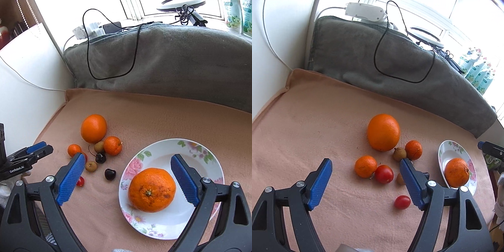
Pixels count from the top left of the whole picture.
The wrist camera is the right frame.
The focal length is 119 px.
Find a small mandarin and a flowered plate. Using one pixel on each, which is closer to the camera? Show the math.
Small mandarin: at (365, 166), depth ≈ 17.1 cm
Flowered plate: at (451, 153), depth ≈ 27.3 cm
Comparison: 17.1 < 27.3
Closer to the camera: small mandarin
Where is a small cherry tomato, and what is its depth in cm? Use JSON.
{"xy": [402, 202], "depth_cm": 15.2}
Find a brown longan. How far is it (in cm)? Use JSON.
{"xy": [399, 154], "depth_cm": 21.5}
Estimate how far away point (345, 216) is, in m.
0.133
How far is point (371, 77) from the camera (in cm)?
31.0
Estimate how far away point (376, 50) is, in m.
0.230
